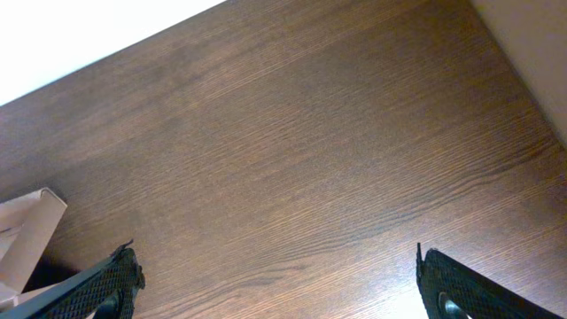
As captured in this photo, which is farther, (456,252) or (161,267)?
(161,267)

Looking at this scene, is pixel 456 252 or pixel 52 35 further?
pixel 52 35

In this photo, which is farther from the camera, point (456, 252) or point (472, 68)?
point (472, 68)

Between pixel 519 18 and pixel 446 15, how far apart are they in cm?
8.8

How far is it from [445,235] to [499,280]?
81mm

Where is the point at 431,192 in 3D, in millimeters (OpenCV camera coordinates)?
(201, 46, 382)

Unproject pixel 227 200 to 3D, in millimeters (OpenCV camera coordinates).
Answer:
(-76, 60, 406)

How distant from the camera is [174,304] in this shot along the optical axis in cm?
38.8

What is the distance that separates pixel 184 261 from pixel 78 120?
0.925 ft

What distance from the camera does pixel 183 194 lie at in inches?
16.27

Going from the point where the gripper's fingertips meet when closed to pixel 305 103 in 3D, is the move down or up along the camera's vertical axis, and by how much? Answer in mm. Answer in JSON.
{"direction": "up", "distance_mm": 115}

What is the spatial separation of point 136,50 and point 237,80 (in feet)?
0.59

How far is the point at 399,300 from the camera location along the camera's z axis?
14.28 inches

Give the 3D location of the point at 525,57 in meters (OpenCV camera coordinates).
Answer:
(0.329, -0.136, 0.383)

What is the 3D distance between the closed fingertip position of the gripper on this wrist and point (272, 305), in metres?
0.32

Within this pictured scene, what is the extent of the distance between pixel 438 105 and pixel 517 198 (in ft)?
0.51

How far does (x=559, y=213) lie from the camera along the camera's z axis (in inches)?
14.29

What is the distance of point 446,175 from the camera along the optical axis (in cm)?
38.3

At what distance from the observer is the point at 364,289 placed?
0.37m

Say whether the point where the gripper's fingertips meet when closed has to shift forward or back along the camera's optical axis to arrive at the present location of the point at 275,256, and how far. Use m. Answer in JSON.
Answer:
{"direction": "forward", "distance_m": 0.291}

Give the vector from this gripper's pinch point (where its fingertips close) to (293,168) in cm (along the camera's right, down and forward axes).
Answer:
(1.8, -2.0, 31.0)

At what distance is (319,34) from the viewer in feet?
1.43

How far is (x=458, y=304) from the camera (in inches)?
2.98

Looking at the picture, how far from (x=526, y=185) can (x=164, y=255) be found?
1.626 feet

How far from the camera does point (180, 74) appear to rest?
0.45 metres
